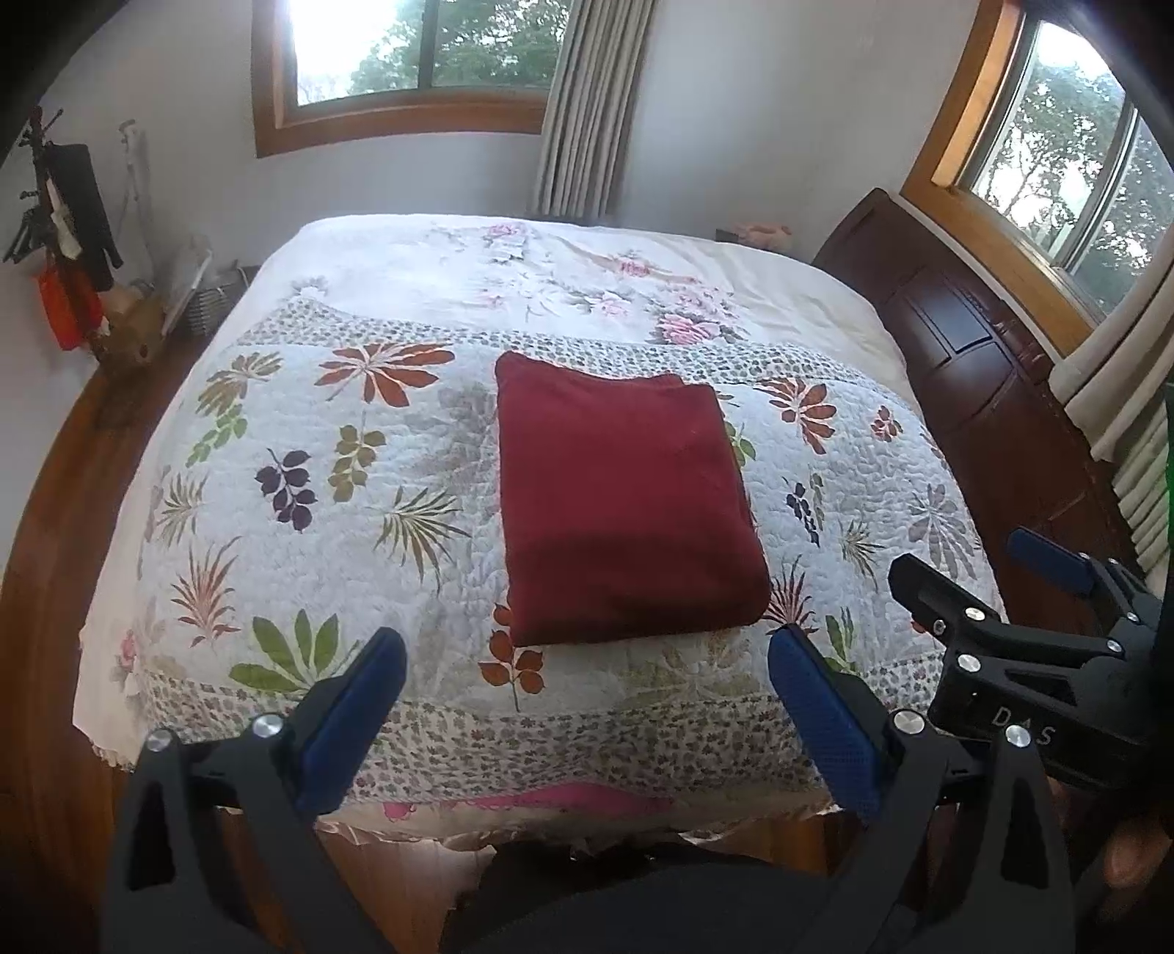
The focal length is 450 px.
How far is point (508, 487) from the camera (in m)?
0.471
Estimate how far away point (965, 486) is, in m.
0.919
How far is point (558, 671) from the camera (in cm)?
41.0
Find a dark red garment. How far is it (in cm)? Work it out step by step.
Pixel: (624, 507)
Edge pixels: (499, 502), (743, 480)
Size in the image = sqrt((743 - 499)**2 + (502 - 480)**2) = 245 px
True size ~ 27.7 cm
Depth = focal length * true size / size in the image = 450 * 27.7 / 245 = 50.9 cm
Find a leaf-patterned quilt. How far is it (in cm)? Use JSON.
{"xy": [309, 470], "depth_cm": 42.5}
